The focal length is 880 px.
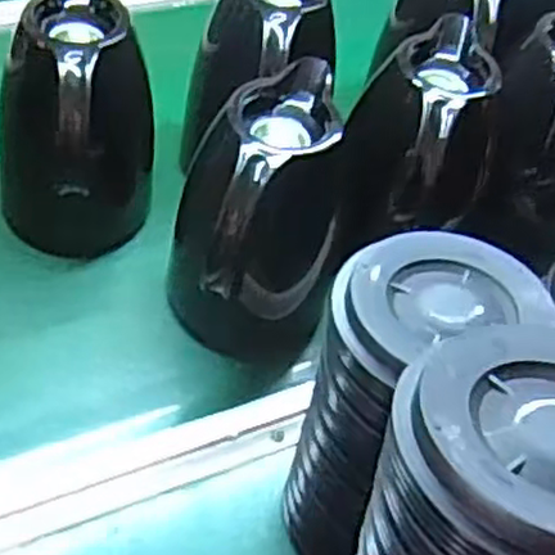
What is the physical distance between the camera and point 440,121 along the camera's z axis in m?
0.621

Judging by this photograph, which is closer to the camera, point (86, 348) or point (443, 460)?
point (443, 460)

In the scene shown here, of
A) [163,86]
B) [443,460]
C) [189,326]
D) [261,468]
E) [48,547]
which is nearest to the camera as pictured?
[443,460]

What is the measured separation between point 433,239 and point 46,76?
0.308m

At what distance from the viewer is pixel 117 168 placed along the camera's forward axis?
70.3 cm

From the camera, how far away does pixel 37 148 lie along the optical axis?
0.656m

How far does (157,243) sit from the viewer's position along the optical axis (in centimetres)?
75.6

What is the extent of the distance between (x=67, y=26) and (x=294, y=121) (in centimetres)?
19.2

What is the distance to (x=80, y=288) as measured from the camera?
0.717 m

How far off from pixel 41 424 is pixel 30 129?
0.223 meters

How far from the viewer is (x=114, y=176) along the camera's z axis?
703mm

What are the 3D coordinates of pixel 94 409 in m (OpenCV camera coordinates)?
(-0.140, 0.100, 0.673)

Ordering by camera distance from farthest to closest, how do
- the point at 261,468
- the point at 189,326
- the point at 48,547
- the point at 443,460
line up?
the point at 189,326, the point at 261,468, the point at 48,547, the point at 443,460

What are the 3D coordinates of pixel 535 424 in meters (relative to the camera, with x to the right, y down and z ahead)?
(0.099, 0.056, 0.355)

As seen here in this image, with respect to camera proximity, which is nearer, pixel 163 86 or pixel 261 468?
pixel 261 468

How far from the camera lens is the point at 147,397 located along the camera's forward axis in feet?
2.235

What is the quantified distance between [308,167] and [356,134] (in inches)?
4.39

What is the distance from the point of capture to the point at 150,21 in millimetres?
1030

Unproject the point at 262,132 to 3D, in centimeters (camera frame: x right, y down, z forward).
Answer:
(-1.0, -10.0, 60.2)

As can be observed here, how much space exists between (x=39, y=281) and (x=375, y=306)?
34.2 centimetres

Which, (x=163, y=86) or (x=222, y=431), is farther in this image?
(x=163, y=86)

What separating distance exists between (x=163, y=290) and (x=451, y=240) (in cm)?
29.3

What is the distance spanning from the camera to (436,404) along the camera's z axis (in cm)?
34.7
